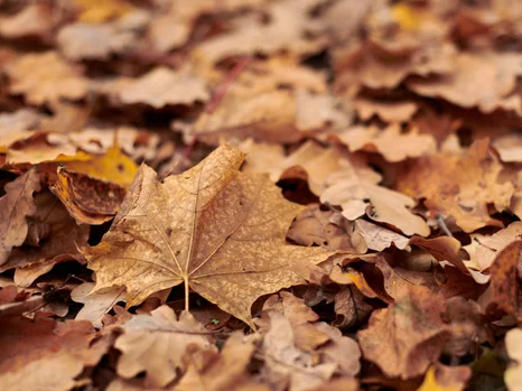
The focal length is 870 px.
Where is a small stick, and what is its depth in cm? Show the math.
Pixel: (220, 95)
Endpoints: (184, 156), (245, 56)
Span in pixels = √((245 - 184)² + (156 - 56)²) = 117 px
Real span ≈ 8.5 cm
Distance from the camera = focal length × real span / span in pixels = 870 × 8.5 / 117 = 63.2 cm
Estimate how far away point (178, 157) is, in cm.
56.7
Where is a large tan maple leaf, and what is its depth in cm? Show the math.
Pixel: (203, 236)
Endpoints: (89, 250), (328, 252)
Span in pixels = √((328 - 89)² + (252 - 250)²) = 239 px
Real span ≈ 12.7 cm
Distance from the camera = focal length × real span / span in pixels = 870 × 12.7 / 239 = 46.2 cm
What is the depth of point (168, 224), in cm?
46.1
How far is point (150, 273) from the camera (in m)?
0.455
